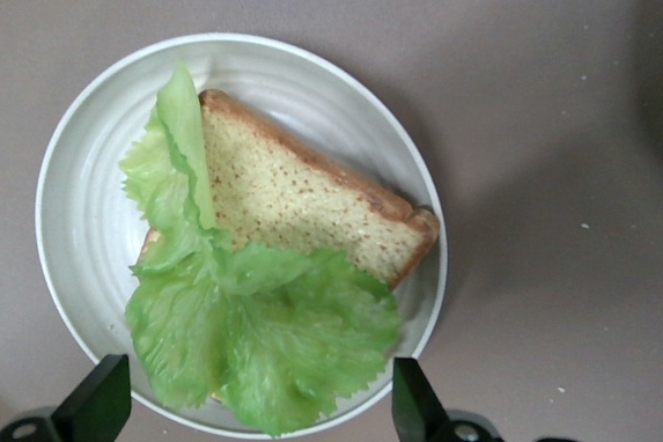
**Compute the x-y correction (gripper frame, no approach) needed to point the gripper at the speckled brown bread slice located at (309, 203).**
right: 17 mm; up: 57 mm

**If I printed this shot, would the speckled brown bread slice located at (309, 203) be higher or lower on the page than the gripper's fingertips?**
higher

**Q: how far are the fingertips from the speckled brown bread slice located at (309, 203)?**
roughly 68 mm

